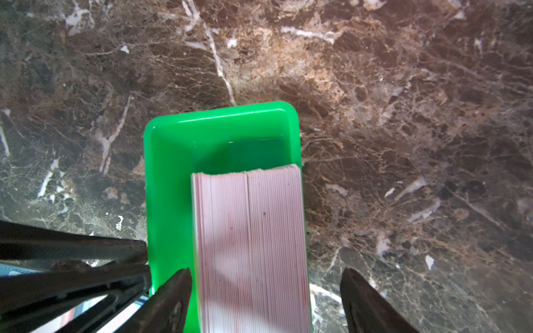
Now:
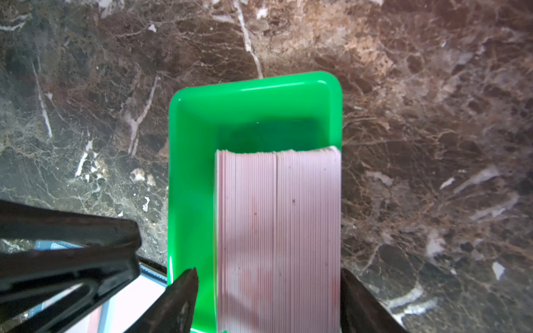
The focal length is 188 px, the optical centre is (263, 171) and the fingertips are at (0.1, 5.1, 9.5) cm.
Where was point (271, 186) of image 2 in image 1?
[244, 202]
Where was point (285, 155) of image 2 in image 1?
[255, 174]
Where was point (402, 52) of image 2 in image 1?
[350, 83]
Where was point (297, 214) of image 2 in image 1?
[268, 225]
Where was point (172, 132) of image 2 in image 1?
[148, 156]
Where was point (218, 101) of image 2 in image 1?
[191, 126]
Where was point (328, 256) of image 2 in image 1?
[296, 259]
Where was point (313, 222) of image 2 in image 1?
[282, 231]
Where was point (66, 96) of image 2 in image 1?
[27, 113]
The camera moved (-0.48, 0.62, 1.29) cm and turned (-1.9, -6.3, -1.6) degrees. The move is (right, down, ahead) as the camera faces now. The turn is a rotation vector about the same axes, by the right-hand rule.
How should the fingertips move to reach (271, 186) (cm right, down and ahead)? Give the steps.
Same point in image 1: (244, 202)
Lens distortion: small
Corrected for the turn = (244, 202) rotated by (1.9, 6.3, 1.6) degrees = (264, 195)
Disparity in y = 195 - 186 = 9 px, too small to triangulate
Depth ≈ 8.3 cm
Right of the camera = (x - centre x) × depth / focal length = (271 - 263) × 8.3 / 188 = 0.4 cm
Down from the camera = (y - centre y) × depth / focal length = (186 - 171) × 8.3 / 188 = 0.7 cm
Offset = (right, down, depth) - fingertips = (0.4, 0.7, 8.3) - (0.1, 5.1, 9.5) = (0.3, -4.4, -1.2) cm
Is that point where the fingertips would close? no
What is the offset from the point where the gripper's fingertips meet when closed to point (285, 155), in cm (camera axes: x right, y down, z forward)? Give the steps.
Same point in image 1: (255, 174)
Lens distortion: small, but non-square pixels can throw off triangulation
Depth ≈ 8.4 cm
Right of the camera = (x - centre x) × depth / focal length = (285 - 263) × 8.4 / 188 = 1.0 cm
Down from the camera = (y - centre y) × depth / focal length = (155 - 171) × 8.4 / 188 = -0.7 cm
Offset = (right, down, depth) - fingertips = (1.0, -0.7, 8.4) - (0.1, 5.1, 9.5) = (0.9, -5.8, -1.1) cm
Is that point where the fingertips would close? no
